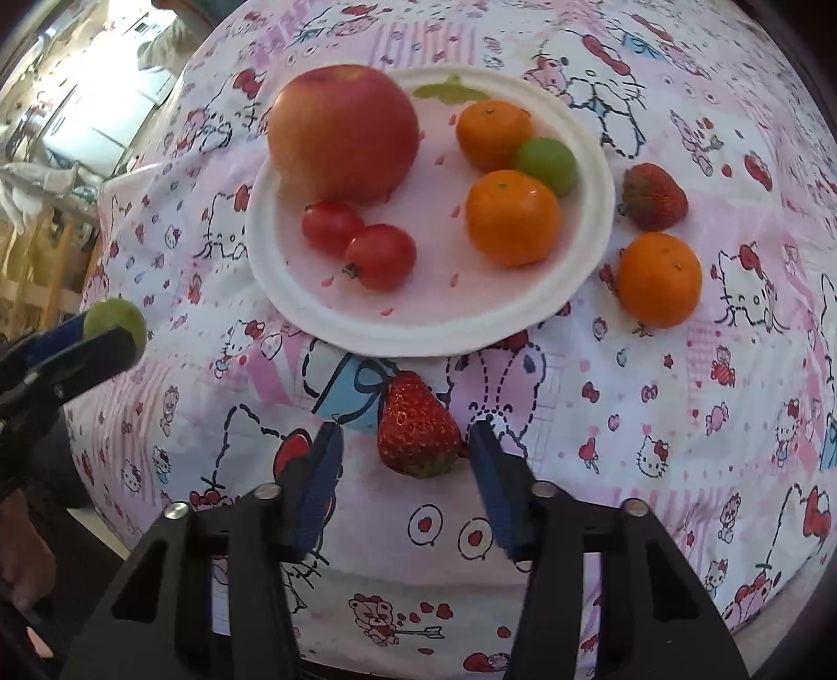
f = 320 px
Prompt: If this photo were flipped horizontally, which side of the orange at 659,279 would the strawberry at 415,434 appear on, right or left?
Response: right

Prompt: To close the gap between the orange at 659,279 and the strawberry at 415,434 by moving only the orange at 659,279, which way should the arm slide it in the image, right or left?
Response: left

